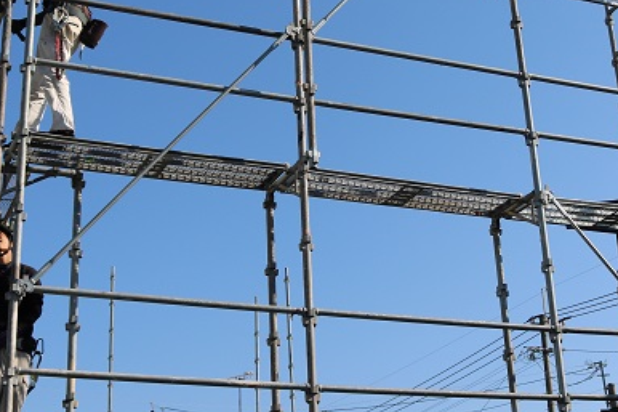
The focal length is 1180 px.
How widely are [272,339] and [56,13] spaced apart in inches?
125

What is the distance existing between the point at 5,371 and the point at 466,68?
5003 millimetres

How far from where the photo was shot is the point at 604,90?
38.3 ft

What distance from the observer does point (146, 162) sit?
30.9 feet

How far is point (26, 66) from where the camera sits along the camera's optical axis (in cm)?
873

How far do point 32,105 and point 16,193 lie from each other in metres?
1.06

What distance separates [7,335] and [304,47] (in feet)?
11.1

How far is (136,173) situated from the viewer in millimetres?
9550

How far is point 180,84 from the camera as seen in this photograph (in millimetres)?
9278

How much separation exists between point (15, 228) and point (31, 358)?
1.52 metres

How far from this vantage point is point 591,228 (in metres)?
11.9

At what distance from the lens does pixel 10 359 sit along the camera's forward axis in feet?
26.2

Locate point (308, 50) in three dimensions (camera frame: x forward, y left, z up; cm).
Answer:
(983, 1, 130)

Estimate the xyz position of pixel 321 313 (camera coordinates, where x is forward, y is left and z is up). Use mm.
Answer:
(8991, -91, -797)

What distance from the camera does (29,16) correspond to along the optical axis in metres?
8.88

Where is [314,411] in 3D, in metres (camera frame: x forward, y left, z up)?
(8.65, -0.04, -1.46)

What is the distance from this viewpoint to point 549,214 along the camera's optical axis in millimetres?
10905
